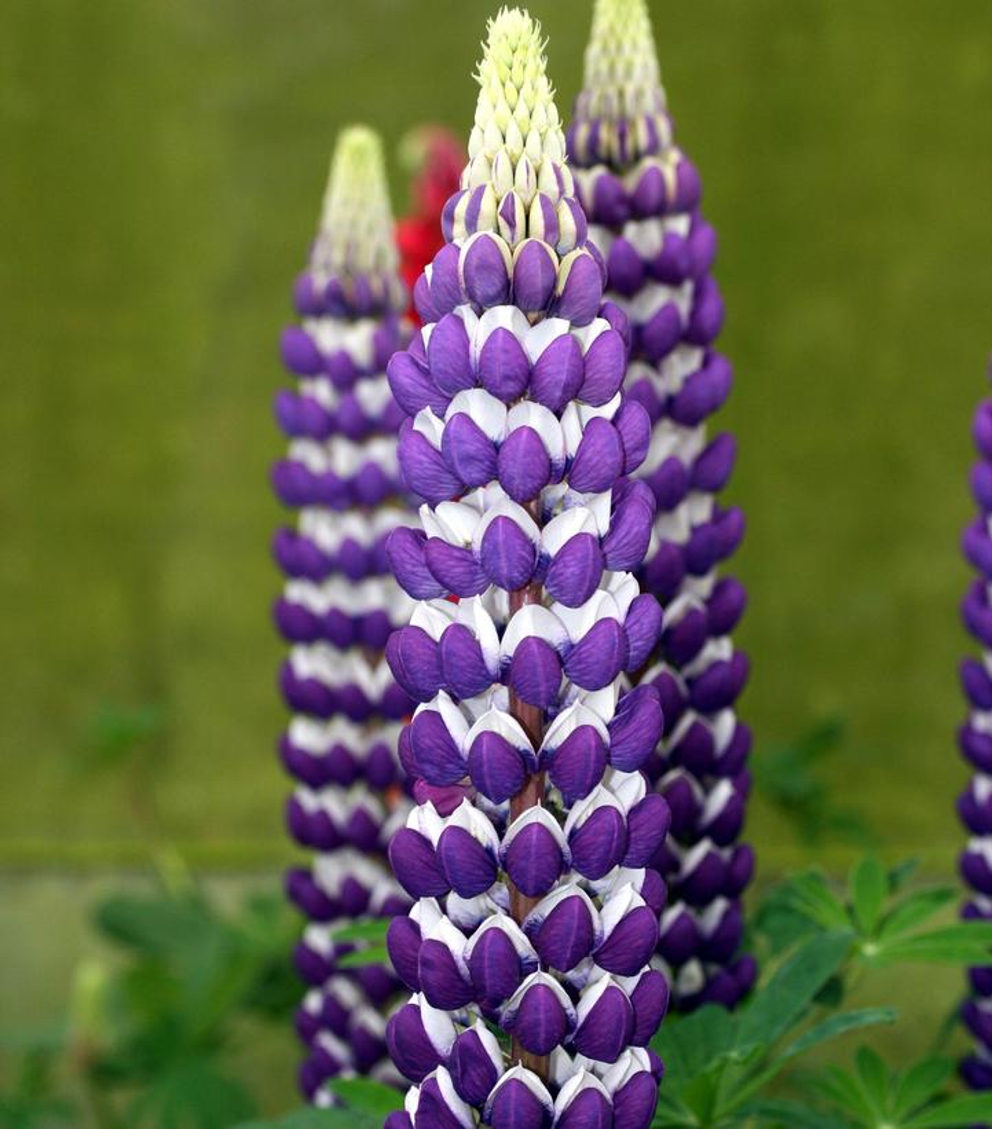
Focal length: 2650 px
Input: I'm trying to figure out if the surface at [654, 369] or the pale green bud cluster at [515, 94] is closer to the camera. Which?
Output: pale green bud cluster at [515, 94]
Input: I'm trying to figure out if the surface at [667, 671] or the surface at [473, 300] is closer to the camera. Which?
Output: surface at [473, 300]
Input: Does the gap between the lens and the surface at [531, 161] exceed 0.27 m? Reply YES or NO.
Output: YES
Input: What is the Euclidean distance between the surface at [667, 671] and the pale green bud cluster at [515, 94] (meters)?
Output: 0.212
